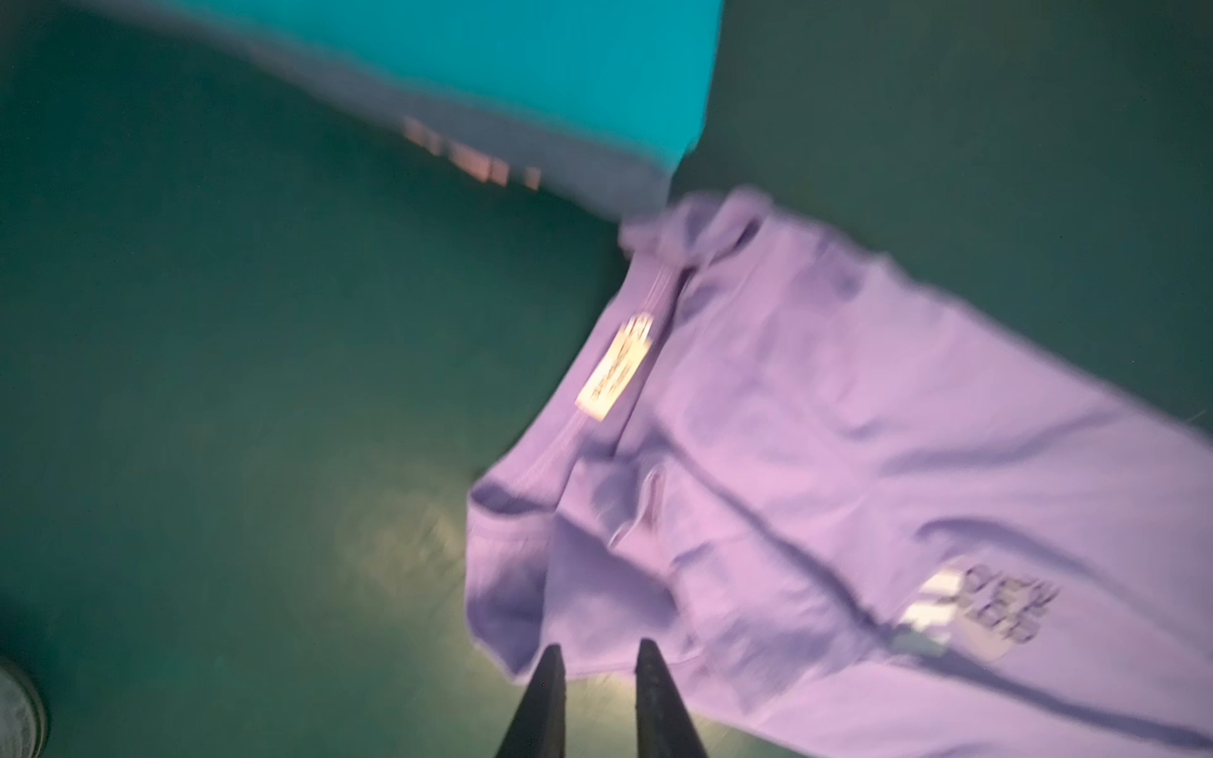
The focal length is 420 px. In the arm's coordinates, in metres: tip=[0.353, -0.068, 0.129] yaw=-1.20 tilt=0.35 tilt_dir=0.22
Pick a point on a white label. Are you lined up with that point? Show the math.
White label: at (616, 367)
Going straight down, the gripper lands at: (585, 468)
Gap right in the picture ≈ 0.016 m
Gap up in the picture ≈ 0.046 m
Picture right, in the arm's axes = (cos(yaw), sin(yaw)) = (cos(-1.20), sin(-1.20)) = (0.362, -0.932)
Picture up, in the arm's axes = (-sin(yaw), cos(yaw)) = (0.932, 0.362)
Move = gap right × picture right + gap up × picture up = 0.016 × (0.362, -0.932) + 0.046 × (0.932, 0.362) = (0.049, 0.002) m
Target = tip + move = (0.353, -0.068) + (0.049, 0.002) = (0.402, -0.066) m
Length of the move = √(0.049² + 0.002²) = 0.049 m
Lined up (within 0.02 m)? 0.049 ≥ 0.02, so no
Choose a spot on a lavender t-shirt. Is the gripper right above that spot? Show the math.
Lavender t-shirt: at (894, 527)
Going straight down, the gripper lands at: (585, 468)
Gap right in the picture ≈ 0.161 m
Gap up in the picture ≈ -0.031 m
Picture right, in the arm's axes = (cos(yaw), sin(yaw)) = (cos(-1.20), sin(-1.20)) = (0.362, -0.932)
Picture up, in the arm's axes = (-sin(yaw), cos(yaw)) = (0.932, 0.362)
Move = gap right × picture right + gap up × picture up = 0.161 × (0.362, -0.932) + (-0.031) × (0.932, 0.362) = (0.029, -0.161) m
Target = tip + move = (0.353, -0.068) + (0.029, -0.161) = (0.382, -0.229) m
Length of the move = √(0.029² + (-0.161)²) = 0.164 m
Lined up (within 0.02 m)? 0.164 ≥ 0.02, so no
